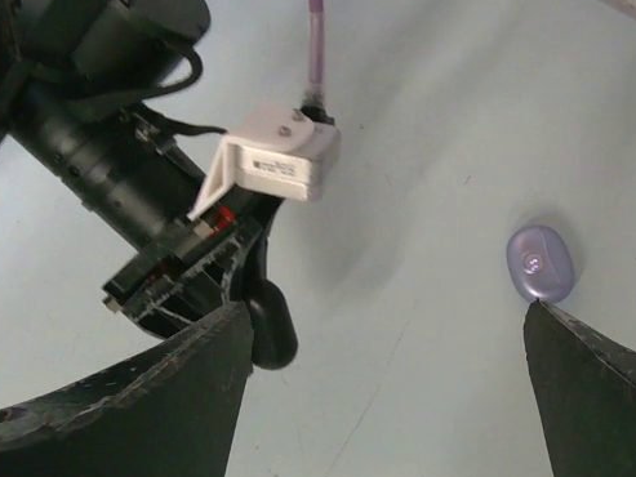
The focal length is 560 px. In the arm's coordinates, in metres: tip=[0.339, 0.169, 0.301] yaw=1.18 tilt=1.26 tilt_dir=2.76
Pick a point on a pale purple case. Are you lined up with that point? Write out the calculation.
Pale purple case: pixel (541, 262)
Spot straight below the gripper: (390, 412)
Error right in the image ≈ 0.114 m
Error up in the image ≈ 0.109 m
Image right, in the arm's axes = (cos(yaw), sin(yaw)) = (cos(1.18), sin(1.18)) = (0.381, 0.925)
Image up, in the arm's axes = (-sin(yaw), cos(yaw)) = (-0.925, 0.381)
Move = error right × image right + error up × image up = 0.114 × (0.381, 0.925) + 0.109 × (-0.925, 0.381) = (-0.057, 0.147) m
Target = tip + move = (0.339, 0.169) + (-0.057, 0.147) = (0.282, 0.316) m
Length of the move = √((-0.057)² + 0.147²) = 0.158 m
Lined up (within 0.02 m)? 0.158 ≥ 0.02, so no
